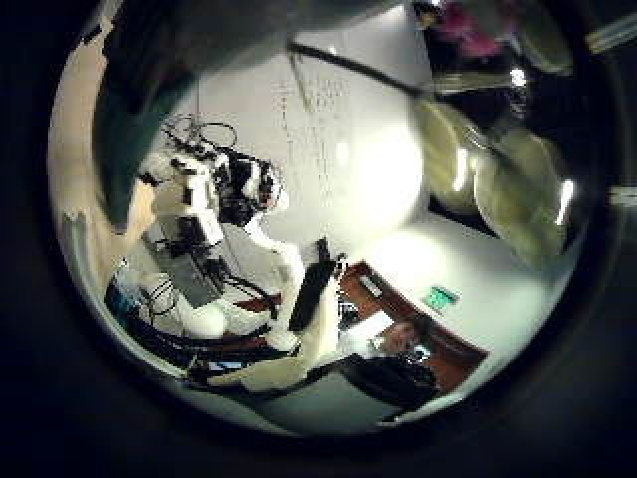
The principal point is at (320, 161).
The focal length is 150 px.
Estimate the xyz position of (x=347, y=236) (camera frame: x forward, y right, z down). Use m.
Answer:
(1.484, 0.282, 0.790)

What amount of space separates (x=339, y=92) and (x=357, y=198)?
3.266ft

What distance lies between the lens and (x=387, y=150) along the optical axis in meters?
1.481

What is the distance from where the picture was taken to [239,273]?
3.637 feet

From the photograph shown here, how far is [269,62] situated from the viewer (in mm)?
983

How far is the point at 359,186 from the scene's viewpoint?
142.6 centimetres

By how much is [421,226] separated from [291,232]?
1.795 m

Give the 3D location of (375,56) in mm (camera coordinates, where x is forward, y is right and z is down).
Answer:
(1273, 549, -1056)

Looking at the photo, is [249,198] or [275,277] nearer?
[249,198]

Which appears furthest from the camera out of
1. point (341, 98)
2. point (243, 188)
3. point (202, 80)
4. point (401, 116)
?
point (401, 116)

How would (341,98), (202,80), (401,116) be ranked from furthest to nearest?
(401,116) → (341,98) → (202,80)

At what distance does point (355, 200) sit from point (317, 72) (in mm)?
1205

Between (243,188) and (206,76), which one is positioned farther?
(206,76)

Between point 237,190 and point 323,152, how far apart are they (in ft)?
3.495

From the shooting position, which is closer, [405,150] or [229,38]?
[229,38]

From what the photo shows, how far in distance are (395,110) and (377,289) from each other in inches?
71.35

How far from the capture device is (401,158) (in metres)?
1.576

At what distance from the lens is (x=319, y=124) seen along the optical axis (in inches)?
46.88

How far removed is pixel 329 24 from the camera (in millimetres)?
1080

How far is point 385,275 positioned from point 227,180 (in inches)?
67.76

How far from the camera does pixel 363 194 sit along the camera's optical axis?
4.798 ft

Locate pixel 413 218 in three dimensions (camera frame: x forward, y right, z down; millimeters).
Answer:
(1896, 1342, 824)

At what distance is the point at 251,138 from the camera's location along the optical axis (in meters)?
1.024
